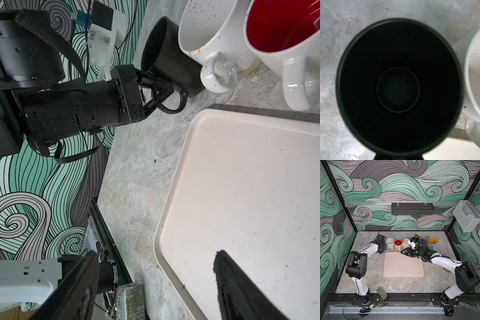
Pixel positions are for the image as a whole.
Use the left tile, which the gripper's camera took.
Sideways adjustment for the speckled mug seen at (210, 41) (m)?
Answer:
Close to 0.062 m to the right.
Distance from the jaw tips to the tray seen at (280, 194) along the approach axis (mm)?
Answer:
97 mm.
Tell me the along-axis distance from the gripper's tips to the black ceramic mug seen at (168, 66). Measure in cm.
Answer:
22.7 cm along the approach axis.
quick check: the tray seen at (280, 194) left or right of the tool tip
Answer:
From what I can see, right.
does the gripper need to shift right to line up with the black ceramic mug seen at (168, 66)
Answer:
Yes.
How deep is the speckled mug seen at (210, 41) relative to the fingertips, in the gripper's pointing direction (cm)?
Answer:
I'd say 16.0 cm.
